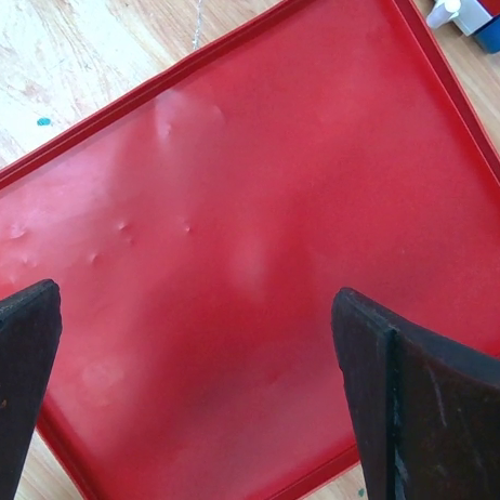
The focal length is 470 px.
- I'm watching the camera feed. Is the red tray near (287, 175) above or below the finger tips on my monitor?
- Above.
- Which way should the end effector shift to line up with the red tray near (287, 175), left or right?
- Right.
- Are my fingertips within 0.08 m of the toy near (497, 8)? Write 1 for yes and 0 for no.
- 0
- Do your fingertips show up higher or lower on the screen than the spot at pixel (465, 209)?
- Lower.
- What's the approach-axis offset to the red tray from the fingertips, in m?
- 0.080 m.
